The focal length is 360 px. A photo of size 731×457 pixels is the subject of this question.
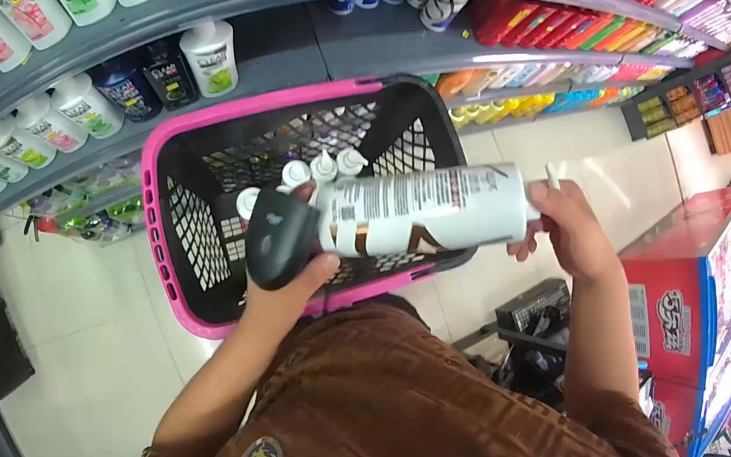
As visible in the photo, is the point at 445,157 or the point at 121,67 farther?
the point at 445,157

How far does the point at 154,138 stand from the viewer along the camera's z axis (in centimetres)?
48.7

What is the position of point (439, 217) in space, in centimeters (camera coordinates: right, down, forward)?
(6.3, -0.9, 29.7)

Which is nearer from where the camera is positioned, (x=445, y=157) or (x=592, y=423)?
(x=592, y=423)

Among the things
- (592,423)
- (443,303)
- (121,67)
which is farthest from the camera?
(443,303)

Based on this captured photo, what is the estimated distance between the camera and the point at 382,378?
31.3 cm

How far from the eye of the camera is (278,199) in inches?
11.83

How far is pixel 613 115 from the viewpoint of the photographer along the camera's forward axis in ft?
6.266

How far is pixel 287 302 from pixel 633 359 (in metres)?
0.395

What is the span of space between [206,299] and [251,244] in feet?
1.323

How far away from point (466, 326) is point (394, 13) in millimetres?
1392

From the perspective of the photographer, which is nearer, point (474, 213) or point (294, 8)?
point (474, 213)

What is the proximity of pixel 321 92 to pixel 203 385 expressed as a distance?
48.6 cm

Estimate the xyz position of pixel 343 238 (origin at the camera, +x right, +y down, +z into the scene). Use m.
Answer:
(-0.020, 0.009, 0.322)

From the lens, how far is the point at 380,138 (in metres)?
0.852

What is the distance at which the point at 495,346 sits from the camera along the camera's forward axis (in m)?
1.457

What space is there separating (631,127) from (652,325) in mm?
1436

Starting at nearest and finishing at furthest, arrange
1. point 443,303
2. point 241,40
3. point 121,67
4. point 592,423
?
point 592,423
point 121,67
point 241,40
point 443,303

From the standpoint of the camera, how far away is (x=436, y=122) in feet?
2.201

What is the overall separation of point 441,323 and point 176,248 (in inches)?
51.18

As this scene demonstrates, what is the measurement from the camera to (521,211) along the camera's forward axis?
280 millimetres

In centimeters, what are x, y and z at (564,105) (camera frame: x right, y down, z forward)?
(106.0, -65.3, 158.8)

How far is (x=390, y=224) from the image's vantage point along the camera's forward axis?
0.306 meters
